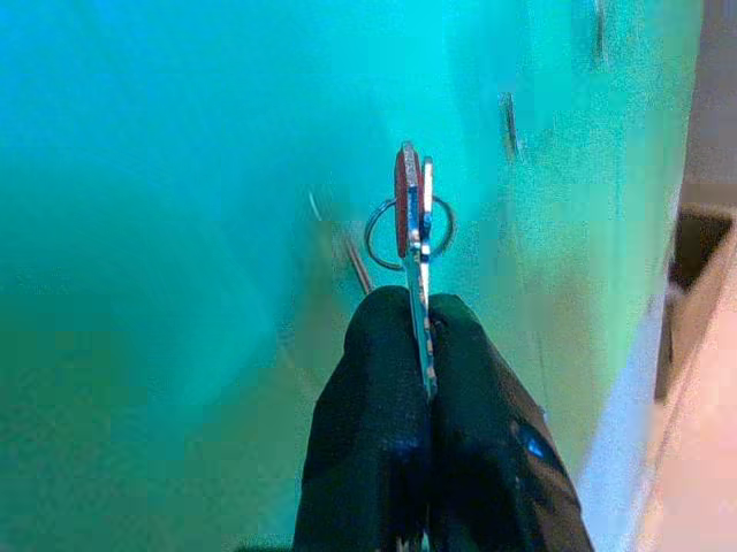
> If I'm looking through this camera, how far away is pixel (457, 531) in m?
about 0.062 meters
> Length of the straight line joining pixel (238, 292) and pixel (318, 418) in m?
about 0.032 meters
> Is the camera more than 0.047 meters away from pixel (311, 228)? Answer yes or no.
yes
